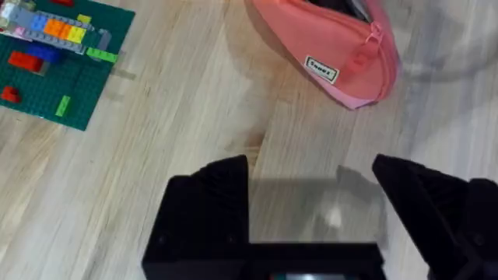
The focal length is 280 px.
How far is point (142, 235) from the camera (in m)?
0.301
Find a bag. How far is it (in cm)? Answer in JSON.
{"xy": [334, 32], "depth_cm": 25.3}
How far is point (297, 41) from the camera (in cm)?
28.8
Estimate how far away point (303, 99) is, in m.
0.322
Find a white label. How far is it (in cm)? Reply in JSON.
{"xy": [329, 73], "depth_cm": 28.8}
